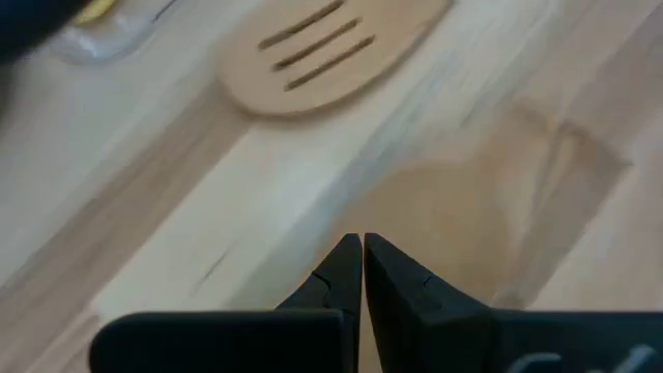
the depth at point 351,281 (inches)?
3in
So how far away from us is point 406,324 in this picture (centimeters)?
6cm
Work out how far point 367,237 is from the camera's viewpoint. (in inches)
4in
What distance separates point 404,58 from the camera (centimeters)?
15cm
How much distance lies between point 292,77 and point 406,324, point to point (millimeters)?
119mm
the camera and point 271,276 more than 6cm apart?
yes
